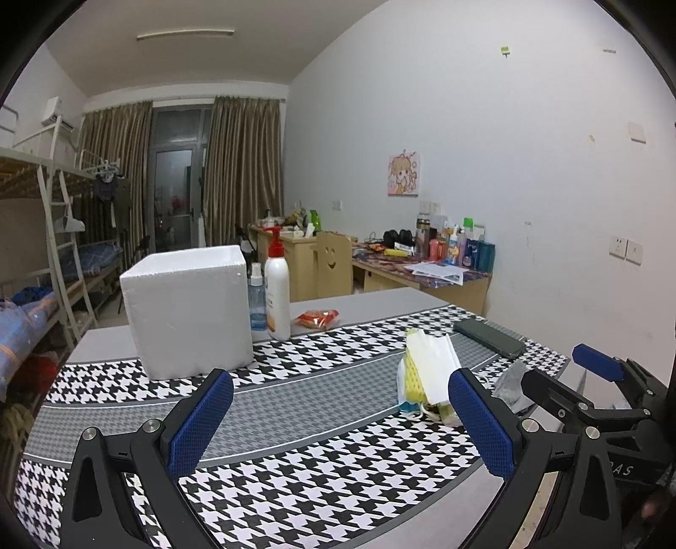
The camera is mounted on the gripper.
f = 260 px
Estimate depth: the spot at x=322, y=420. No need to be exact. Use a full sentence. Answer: The spot at x=322, y=420 sits 1 ft from the camera.
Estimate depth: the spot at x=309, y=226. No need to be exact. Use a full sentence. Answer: The spot at x=309, y=226 sits 7 ft from the camera.
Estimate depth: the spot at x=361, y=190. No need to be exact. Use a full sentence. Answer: The spot at x=361, y=190 sits 7 ft from the camera.
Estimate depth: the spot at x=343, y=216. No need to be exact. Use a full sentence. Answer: The spot at x=343, y=216 sits 8 ft from the camera.
